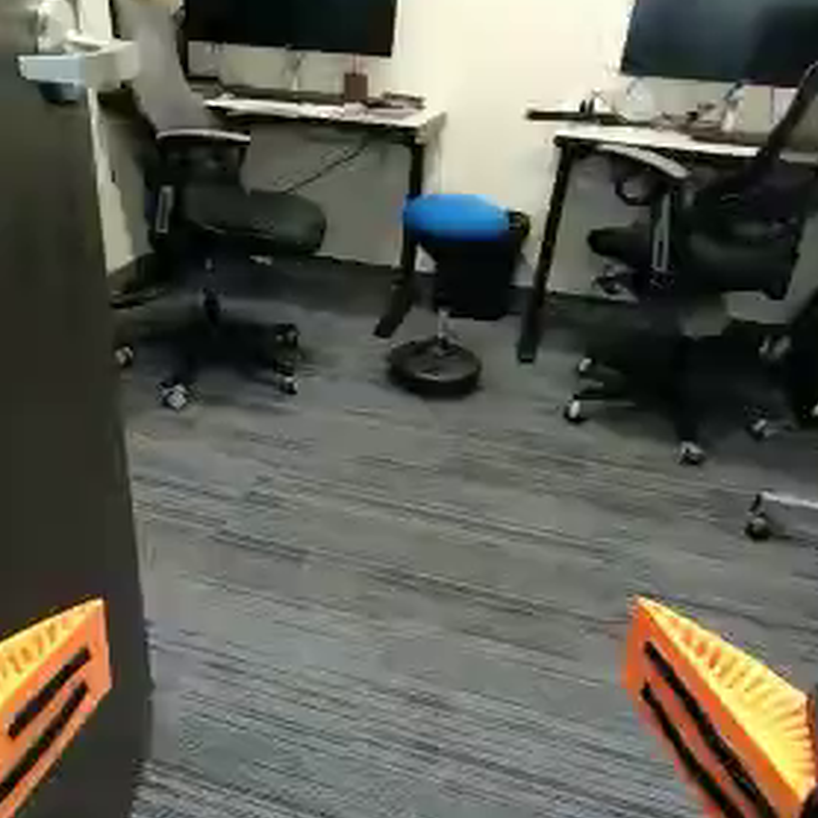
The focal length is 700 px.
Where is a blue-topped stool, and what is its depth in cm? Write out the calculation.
Location: (469, 236)
Edges: (424, 392), (473, 195)
Size in pixels = sqrt((473 - 424)^2 + (392 - 195)^2) = 203 px
True size ≈ 61.4 cm
Distance from the camera = focal length * true size / size in pixels = 700 * 61.4 / 203 = 211.7 cm
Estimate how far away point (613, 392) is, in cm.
229.4
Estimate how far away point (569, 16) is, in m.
2.561
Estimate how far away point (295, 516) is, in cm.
172.3
